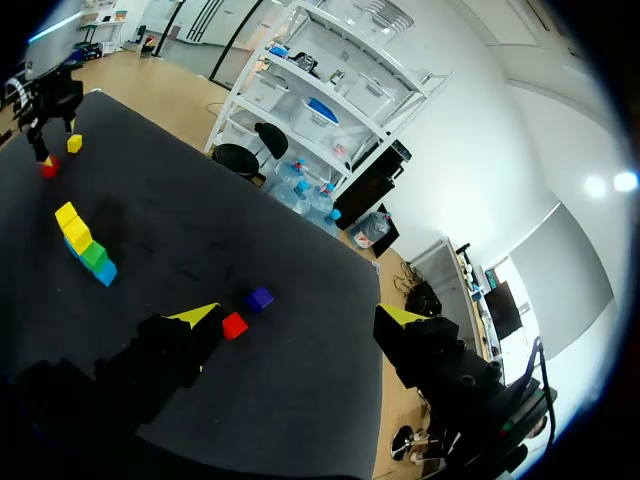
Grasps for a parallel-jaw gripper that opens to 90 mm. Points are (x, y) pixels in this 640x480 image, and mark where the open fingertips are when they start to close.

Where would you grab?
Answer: [[247, 289], [266, 313]]

